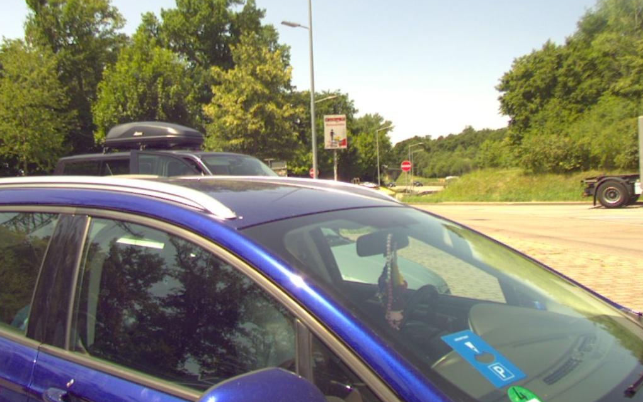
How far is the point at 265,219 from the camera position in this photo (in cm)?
250

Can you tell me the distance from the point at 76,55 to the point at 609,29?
1603 inches

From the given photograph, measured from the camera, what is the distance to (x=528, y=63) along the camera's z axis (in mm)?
53696

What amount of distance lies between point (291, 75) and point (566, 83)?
1190 inches

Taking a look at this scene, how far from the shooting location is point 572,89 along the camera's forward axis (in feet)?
159

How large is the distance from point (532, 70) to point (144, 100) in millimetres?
30172

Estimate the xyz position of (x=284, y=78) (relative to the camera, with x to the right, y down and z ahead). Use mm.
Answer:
(-1481, -4590, 24162)

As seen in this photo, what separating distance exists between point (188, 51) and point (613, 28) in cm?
4080

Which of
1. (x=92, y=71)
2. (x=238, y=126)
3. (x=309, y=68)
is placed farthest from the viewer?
(x=92, y=71)

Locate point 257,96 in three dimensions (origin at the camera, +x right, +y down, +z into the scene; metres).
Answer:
(-2.49, -3.90, 23.91)

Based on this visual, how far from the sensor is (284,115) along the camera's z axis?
23789 mm

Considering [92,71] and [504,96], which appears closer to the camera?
[92,71]

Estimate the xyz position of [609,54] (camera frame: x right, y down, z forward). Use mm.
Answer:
(21272, -10782, 51259)

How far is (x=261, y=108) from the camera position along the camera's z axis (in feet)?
77.4

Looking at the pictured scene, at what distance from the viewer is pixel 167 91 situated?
34.1m

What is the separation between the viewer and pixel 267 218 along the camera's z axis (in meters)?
2.48

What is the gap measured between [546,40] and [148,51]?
103 ft

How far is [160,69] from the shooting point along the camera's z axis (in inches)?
1359

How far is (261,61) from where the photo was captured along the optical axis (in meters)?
24.8

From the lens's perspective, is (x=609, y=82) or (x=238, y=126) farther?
(x=609, y=82)

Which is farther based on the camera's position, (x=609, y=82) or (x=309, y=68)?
(x=609, y=82)

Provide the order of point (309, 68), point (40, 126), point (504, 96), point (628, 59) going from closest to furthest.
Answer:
point (309, 68)
point (40, 126)
point (628, 59)
point (504, 96)

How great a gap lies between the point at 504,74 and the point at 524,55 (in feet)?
10.9
